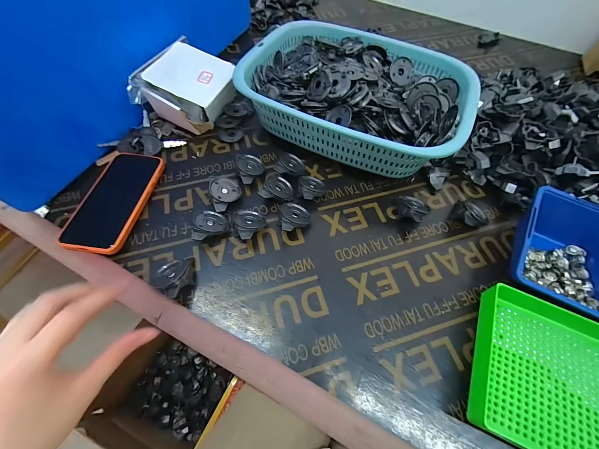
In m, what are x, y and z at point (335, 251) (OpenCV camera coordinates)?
(0.049, 0.037, 0.354)

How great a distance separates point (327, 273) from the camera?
0.337 meters

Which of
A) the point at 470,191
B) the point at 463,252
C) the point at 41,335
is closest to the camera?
the point at 41,335

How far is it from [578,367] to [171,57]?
27.32 inches

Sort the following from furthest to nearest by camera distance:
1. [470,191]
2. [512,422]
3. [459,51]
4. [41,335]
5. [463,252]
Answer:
[459,51]
[470,191]
[463,252]
[512,422]
[41,335]

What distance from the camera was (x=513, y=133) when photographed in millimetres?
406

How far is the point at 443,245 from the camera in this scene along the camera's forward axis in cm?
36.6

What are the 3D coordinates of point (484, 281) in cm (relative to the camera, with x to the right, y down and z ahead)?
(24.2, 7.5, 34.2)

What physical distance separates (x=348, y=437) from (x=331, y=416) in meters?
0.023

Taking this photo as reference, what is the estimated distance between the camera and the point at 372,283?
334mm

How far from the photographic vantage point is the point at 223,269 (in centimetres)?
33.6

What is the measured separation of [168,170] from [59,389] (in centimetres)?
30.9

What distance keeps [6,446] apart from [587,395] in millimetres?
497

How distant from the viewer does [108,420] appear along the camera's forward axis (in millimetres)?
721

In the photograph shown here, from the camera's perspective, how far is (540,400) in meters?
0.265

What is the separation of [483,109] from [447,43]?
1.054 feet

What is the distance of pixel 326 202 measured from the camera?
39.5cm

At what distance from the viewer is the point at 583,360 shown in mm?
286

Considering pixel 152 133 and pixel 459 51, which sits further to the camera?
pixel 459 51

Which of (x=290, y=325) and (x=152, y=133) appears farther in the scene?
(x=152, y=133)

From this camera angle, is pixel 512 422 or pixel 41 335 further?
pixel 512 422

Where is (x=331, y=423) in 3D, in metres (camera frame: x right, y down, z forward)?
(0.031, 0.194, 0.253)

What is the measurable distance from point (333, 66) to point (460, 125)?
19.6cm
